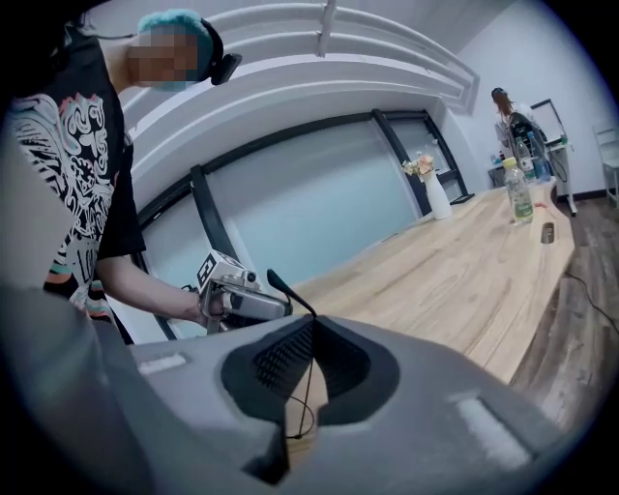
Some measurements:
(1) I'm trying to figure out how much farther back point (390, 165) is than point (249, 161). Any idea? (Unit: metres) Tell me briefly.
Solution: Approximately 0.170 m.
(2) depth of point (360, 287)
(Unit: metres) Tell me briefly.
Solution: 0.412 m from the camera.
(3) depth from camera for point (194, 167)
(Unit: metres) Tell me briefly.
Solution: Roughly 0.860 m from the viewpoint.
(4) point (178, 213) further than 2.2 m from cam
Solution: no
